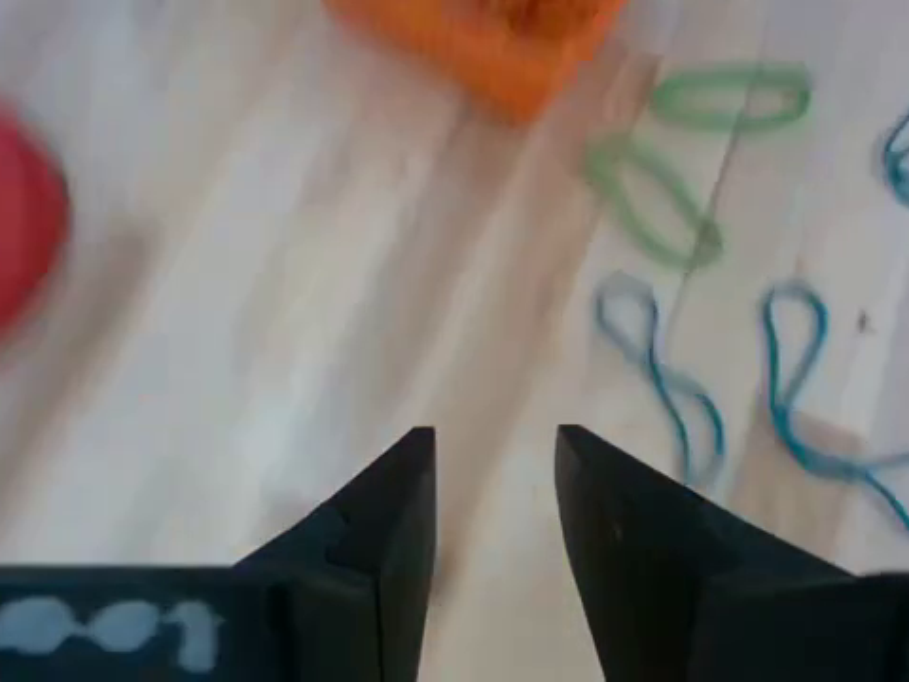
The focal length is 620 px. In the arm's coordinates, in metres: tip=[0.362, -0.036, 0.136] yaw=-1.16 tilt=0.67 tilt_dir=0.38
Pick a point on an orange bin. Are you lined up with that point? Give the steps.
Orange bin: at (510, 46)
Spot straight below the gripper: (463, 509)
Error right in the image ≈ 0.017 m
Error up in the image ≈ 0.176 m
Image right, in the arm's axes = (cos(yaw), sin(yaw)) = (cos(-1.16), sin(-1.16)) = (0.399, -0.917)
Image up, in the arm's axes = (-sin(yaw), cos(yaw)) = (0.917, 0.399)
Move = error right · image right + error up · image up = 0.017 · (0.399, -0.917) + 0.176 · (0.917, 0.399) = (0.168, 0.055) m
New position = tip + move = (0.362, -0.036) + (0.168, 0.055) = (0.530, 0.019) m
Length of the move = √(0.168² + 0.055²) = 0.177 m
Lined up (within 0.02 m)? 0.177 ≥ 0.02, so no
